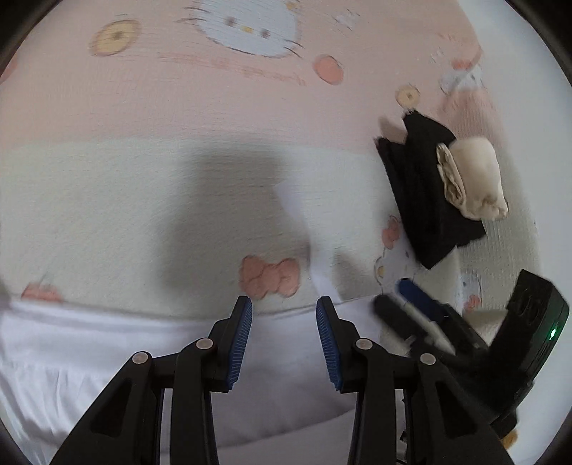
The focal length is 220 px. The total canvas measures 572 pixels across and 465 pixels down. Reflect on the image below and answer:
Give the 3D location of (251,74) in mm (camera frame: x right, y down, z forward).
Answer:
(-37, -187, 190)

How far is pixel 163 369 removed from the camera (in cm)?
6.1

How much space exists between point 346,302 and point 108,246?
179 mm

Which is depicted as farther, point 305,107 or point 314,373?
point 305,107

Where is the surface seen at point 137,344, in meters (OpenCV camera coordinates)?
(-0.083, 0.057, 0.094)

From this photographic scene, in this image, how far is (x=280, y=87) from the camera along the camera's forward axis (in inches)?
8.06

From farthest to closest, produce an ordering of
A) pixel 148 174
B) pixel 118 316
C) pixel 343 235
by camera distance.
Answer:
pixel 343 235 → pixel 148 174 → pixel 118 316

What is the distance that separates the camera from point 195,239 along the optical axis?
0.421 ft

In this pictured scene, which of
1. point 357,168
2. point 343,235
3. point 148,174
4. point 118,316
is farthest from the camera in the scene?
point 357,168

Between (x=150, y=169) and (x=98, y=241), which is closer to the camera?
(x=98, y=241)

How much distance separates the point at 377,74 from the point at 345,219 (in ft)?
1.060

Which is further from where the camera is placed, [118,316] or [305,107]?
[305,107]

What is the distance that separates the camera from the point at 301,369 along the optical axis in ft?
0.451

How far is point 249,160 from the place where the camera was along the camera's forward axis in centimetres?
16.1

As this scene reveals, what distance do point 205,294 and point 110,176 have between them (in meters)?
0.102

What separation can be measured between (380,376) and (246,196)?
135 mm

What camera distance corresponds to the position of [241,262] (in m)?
0.139

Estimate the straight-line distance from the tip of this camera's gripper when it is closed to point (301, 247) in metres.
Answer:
0.047

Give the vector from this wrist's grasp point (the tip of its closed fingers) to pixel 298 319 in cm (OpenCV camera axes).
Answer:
(1.0, 1.9, 1.6)

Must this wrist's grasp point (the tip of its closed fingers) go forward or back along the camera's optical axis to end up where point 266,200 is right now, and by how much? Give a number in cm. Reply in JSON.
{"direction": "forward", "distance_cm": 2.9}

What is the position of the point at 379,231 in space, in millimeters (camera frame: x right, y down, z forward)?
(101, -12, 219)

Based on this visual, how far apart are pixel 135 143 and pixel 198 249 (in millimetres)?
93

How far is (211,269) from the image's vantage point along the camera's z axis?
0.422ft

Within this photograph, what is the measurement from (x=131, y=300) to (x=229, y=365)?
0.251ft

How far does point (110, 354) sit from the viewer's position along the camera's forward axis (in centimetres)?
8.3

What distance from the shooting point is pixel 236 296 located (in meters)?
0.132

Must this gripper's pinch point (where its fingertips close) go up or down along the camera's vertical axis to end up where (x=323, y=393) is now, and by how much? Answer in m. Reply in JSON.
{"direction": "down", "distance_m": 0.082}
